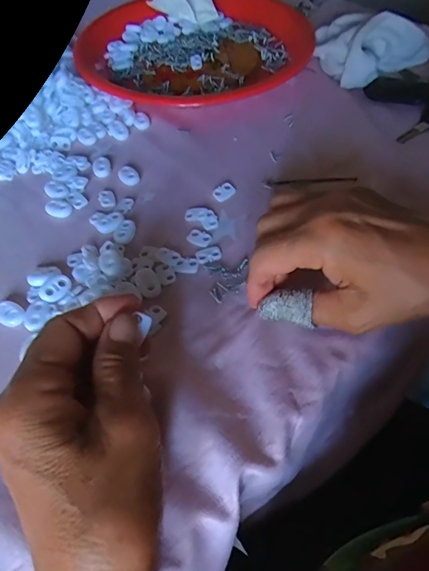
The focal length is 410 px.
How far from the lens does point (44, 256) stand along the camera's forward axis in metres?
0.312

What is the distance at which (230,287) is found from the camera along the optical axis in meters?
0.287

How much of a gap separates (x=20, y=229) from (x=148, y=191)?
0.106 m

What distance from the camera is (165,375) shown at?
9.74 inches

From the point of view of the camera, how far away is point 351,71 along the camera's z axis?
394 millimetres

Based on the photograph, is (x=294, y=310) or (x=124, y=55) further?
(x=124, y=55)

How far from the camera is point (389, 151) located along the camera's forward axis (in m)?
0.358

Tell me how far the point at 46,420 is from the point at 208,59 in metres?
0.428

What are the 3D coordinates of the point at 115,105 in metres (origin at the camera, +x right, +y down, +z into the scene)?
(-0.097, -0.177, 0.405)

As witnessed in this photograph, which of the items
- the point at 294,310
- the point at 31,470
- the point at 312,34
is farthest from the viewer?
the point at 312,34

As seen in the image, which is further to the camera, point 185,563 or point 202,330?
point 202,330

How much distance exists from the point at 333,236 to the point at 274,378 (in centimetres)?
9.1

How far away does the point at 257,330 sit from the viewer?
0.865ft

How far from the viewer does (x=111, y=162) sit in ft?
1.212

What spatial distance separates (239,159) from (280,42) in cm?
20.6

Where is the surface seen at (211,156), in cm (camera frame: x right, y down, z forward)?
(-0.2, -11.5, 36.9)

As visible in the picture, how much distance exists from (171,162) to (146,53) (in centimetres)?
18.9

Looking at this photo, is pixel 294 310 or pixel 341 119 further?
pixel 341 119

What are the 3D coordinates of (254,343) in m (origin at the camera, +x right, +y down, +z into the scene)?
(0.025, 0.036, 0.257)

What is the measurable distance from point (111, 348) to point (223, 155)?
230 millimetres

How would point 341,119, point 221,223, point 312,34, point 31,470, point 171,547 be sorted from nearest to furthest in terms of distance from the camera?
point 31,470
point 171,547
point 221,223
point 341,119
point 312,34

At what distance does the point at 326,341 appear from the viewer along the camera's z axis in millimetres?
258

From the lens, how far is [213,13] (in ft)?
1.623
